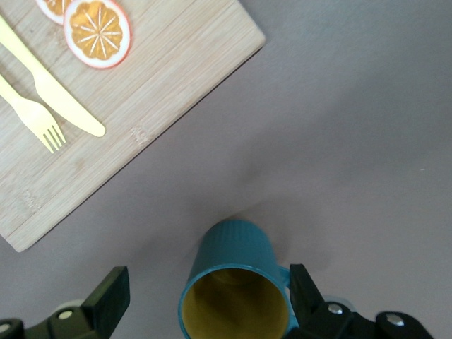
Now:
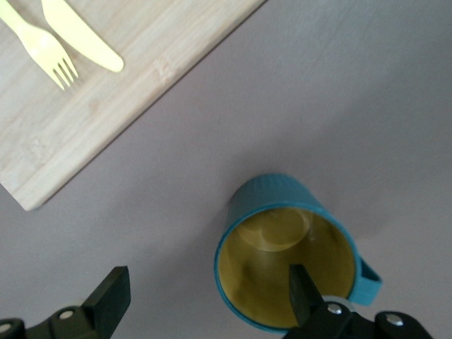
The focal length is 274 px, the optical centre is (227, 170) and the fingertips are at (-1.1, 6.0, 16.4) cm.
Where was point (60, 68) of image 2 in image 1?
[49, 133]
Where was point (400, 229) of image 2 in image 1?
[343, 264]
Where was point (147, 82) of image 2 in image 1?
[125, 146]
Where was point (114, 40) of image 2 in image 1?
[97, 110]
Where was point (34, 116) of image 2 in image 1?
[26, 172]
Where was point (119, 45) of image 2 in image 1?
[101, 114]
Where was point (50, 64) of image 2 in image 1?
[41, 130]
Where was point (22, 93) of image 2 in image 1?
[15, 152]
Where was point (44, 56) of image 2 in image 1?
[36, 124]
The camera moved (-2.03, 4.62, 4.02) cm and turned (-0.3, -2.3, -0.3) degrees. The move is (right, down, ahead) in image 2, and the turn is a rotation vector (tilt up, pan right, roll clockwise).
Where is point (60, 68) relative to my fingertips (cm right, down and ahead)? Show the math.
Match in image 1: (49, 133)
Lens distortion: small
Corrected for the turn = (49, 133) rotated by (0.3, 2.3, 0.3) degrees = (64, 132)
Disparity in y = 132 - 68 = 64 px
Pixels from centre = 132 - 170 = -38 px
Depth = (focal length * move down - pixels from centre * move ahead) / disparity = (274 * 4.62 - (-38) * 4.02) / 64 = (1265.88 - (-152.76)) / 64 = 1418.64 / 64 = 22.2 cm
Right of the camera ≈ -13.7 cm
Down from the camera ≈ -8.4 cm
Offset = (right, down, depth) - fingertips = (-13.7, -8.4, 22.2) - (-1.1, 6.0, 16.4) = (-12.6, -14.4, 5.8) cm
Would the fingertips close on that exact spot? no
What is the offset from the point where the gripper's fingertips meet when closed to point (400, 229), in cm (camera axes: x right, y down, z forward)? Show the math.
Match in image 1: (343, 264)
Lens distortion: small
Corrected for the turn = (343, 264) rotated by (0.3, 2.3, 0.3) degrees = (355, 265)
Disparity in x = 355 - 400 = -45 px
Pixels from centre = 355 - 227 = 128 px
Depth = (focal length * move right - pixels from centre * move ahead) / disparity = (274 * (-2.03) - 128 * 4.02) / (-45) = (-556.22 - 514.56) / (-45) = -1070.78 / (-45) = 23.8 cm
Right of the camera = (x - centre x) * depth / focal length = (400 - 227) * 23.8 / 274 = 15.0 cm
Down from the camera = (y - centre y) * depth / focal length = (229 - 170) * 23.8 / 274 = 5.1 cm
Offset = (right, down, depth) - fingertips = (15.0, 5.1, 23.8) - (-1.1, 6.0, 16.4) = (16.1, -0.9, 7.4) cm
Would the fingertips close on that exact spot? no
